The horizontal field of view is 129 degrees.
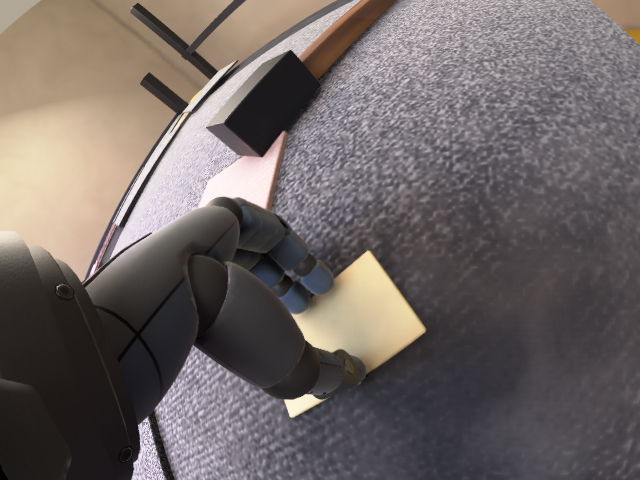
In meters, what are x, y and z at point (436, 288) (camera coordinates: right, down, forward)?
(0.057, 0.024, 0.129)

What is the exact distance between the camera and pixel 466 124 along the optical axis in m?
0.162

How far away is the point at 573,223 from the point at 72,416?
0.172 meters

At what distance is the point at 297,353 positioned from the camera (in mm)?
80

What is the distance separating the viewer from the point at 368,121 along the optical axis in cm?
22.8

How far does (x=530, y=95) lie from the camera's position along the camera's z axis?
137 millimetres

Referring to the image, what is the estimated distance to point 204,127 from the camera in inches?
25.66

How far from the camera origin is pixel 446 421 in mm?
95

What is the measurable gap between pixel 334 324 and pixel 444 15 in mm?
367

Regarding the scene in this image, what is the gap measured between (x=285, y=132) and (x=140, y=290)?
0.931 ft

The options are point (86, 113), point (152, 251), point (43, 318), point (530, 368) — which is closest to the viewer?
point (43, 318)

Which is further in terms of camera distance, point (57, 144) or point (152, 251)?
point (57, 144)

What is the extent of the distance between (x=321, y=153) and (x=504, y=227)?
0.560ft

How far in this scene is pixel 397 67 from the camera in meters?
0.245

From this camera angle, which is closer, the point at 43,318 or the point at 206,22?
the point at 43,318

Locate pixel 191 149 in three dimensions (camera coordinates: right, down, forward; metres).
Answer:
(-0.310, -0.218, 0.614)

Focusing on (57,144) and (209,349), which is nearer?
(209,349)

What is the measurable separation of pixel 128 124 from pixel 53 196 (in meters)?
0.804

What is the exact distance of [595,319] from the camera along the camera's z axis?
0.074 metres

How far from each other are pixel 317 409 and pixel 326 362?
0.061 meters

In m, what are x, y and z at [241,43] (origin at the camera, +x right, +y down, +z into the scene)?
(-0.588, -1.472, 1.719)

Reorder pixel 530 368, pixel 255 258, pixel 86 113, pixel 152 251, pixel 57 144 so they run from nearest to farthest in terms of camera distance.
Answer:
pixel 152 251 → pixel 530 368 → pixel 255 258 → pixel 57 144 → pixel 86 113

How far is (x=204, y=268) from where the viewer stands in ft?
0.226
